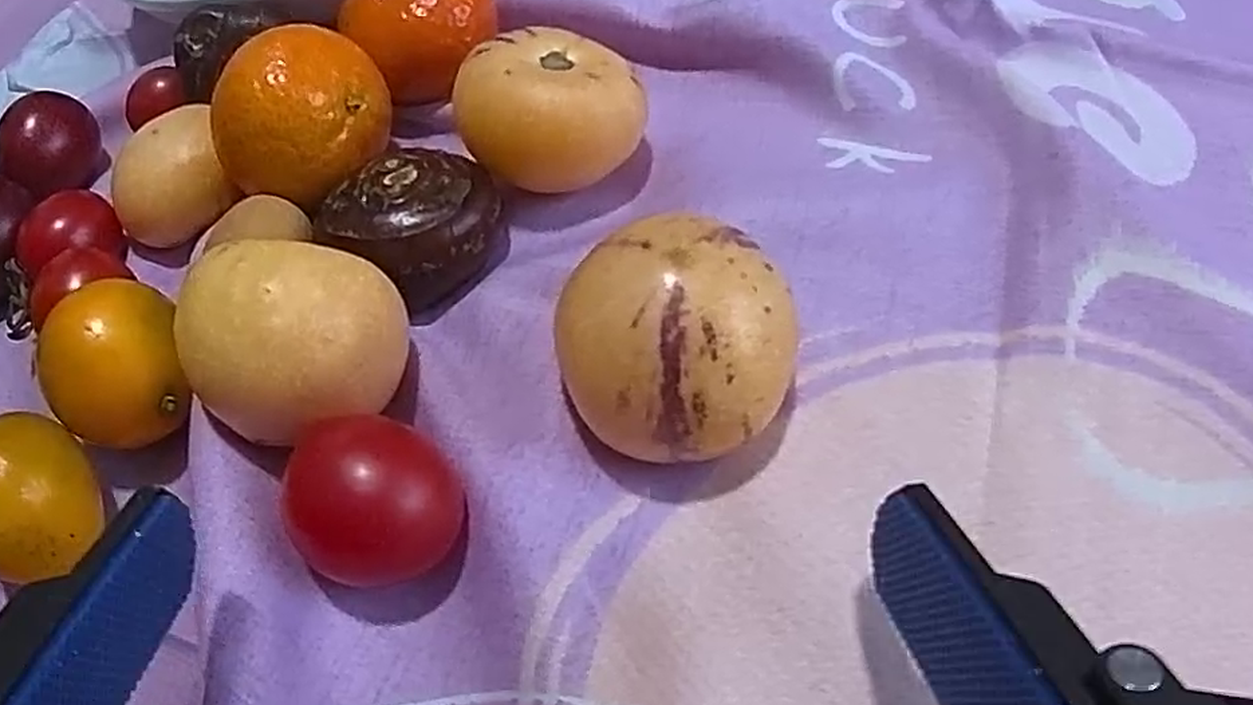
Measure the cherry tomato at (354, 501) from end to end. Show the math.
Actual span ≈ 3.3 cm
Opposite edges: (280, 501), (467, 501)
Apparent span = 467 − 280 = 187 px
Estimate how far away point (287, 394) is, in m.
0.141
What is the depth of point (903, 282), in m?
0.161
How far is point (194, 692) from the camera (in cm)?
13.2
